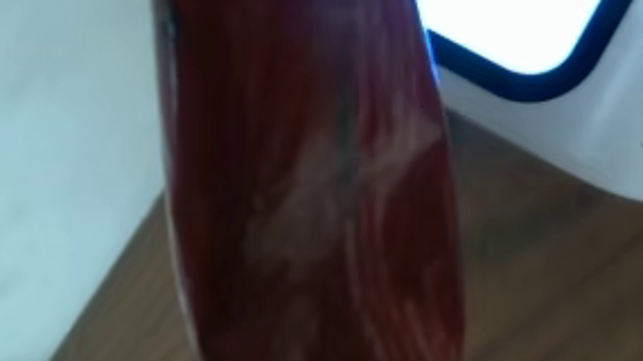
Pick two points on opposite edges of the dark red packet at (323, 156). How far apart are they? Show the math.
Actual size ~ 2.6 cm
Endpoints: (167, 168), (446, 147)
Size in pixels = sqrt((446 - 167)**2 + (168 - 147)**2) = 280 px
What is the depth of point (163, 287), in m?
0.31
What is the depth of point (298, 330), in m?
0.06
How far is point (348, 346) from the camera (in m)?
0.07
